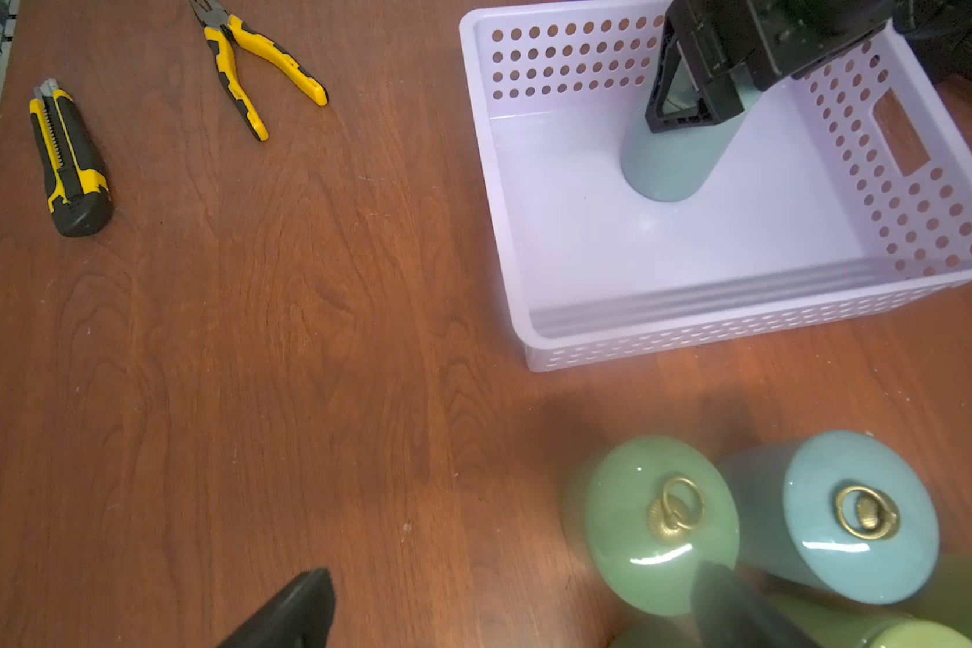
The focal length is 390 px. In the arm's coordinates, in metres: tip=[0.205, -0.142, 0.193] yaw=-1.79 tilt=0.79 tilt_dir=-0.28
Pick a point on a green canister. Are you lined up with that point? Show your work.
Green canister: pixel (650, 515)
Where the gripper would land if it went straight down: (501, 524)
Gap right in the picture ≈ 0.069 m
Gap up in the picture ≈ 0.009 m
Picture right, in the arm's axes = (cos(yaw), sin(yaw)) = (cos(-1.79), sin(-1.79)) = (-0.217, -0.976)
Picture up, in the arm's axes = (-sin(yaw), cos(yaw)) = (0.976, -0.217)
Move = gap right * picture right + gap up * picture up = 0.069 * (-0.217, -0.976) + 0.009 * (0.976, -0.217) = (-0.006, -0.069) m
Target = tip + move = (0.205, -0.142) + (-0.006, -0.069) = (0.199, -0.211) m
Length of the move = sqrt((-0.006)^2 + (-0.069)^2) = 0.069 m
Lined up (within 0.02 m)? 0.069 >= 0.02, so no
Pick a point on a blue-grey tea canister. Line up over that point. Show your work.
Blue-grey tea canister: pixel (836, 512)
Where the gripper would land if it went straight down: (501, 524)
Gap right in the picture ≈ 0.163 m
Gap up in the picture ≈ 0.010 m
Picture right, in the arm's axes = (cos(yaw), sin(yaw)) = (cos(-1.79), sin(-1.79)) = (-0.217, -0.976)
Picture up, in the arm's axes = (-sin(yaw), cos(yaw)) = (0.976, -0.217)
Move = gap right * picture right + gap up * picture up = 0.163 * (-0.217, -0.976) + 0.010 * (0.976, -0.217) = (-0.026, -0.161) m
Target = tip + move = (0.205, -0.142) + (-0.026, -0.161) = (0.179, -0.303) m
Length of the move = sqrt((-0.026)^2 + (-0.161)^2) = 0.163 m
Lined up to begin with (within 0.02 m)? 0.163 >= 0.02, so no
